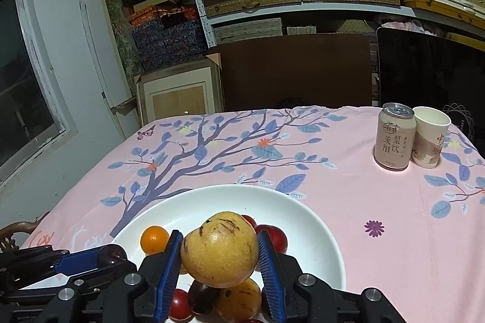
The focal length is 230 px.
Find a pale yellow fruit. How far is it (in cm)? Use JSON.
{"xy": [220, 253], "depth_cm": 10.0}
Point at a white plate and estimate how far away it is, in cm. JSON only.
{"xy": [263, 206], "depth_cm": 26.5}
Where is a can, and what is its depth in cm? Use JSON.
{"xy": [396, 130], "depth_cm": 24.8}
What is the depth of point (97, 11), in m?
1.05
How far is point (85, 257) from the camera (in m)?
0.16
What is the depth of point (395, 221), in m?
0.22
